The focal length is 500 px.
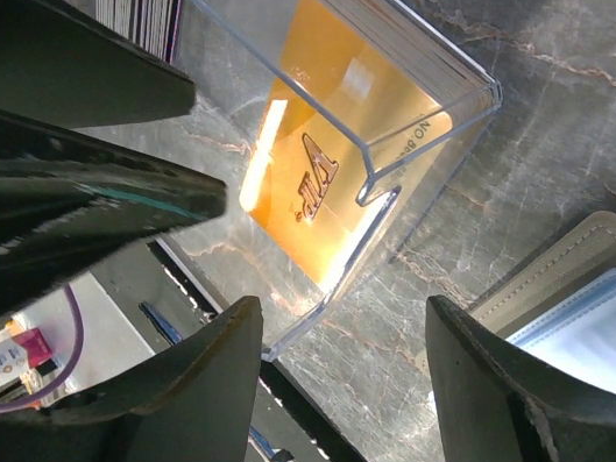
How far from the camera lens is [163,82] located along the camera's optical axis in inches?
6.14

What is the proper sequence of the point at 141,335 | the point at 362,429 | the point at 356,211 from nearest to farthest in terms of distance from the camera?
the point at 356,211 → the point at 362,429 → the point at 141,335

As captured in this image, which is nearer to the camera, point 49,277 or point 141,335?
point 49,277

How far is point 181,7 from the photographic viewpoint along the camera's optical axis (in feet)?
0.722

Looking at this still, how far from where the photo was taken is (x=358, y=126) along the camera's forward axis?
0.435 feet

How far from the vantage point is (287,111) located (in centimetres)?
15.7

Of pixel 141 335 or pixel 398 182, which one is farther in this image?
pixel 141 335

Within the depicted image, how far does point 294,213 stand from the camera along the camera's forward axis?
0.572 ft

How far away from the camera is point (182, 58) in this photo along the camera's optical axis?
235 millimetres

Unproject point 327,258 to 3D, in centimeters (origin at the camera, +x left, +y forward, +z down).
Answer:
(-0.7, 17.2, 1.0)

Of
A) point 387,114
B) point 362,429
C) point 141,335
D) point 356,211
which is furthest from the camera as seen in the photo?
point 141,335

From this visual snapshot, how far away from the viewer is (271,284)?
26.3 centimetres

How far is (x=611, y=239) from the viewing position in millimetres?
123

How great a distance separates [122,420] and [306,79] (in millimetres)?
105

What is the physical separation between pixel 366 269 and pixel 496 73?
97 mm

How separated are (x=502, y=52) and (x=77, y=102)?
12.1 centimetres

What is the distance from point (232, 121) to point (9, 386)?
0.679 meters

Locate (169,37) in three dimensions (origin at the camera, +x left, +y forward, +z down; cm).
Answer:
(6.2, 23.4, -8.7)

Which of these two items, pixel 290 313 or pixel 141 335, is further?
pixel 141 335

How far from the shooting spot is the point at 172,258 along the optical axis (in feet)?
1.102

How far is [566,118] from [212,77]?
0.496 ft

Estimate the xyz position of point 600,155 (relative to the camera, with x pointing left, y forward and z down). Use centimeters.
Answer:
(-7.6, 12.4, -2.0)

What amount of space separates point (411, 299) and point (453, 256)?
0.103 feet
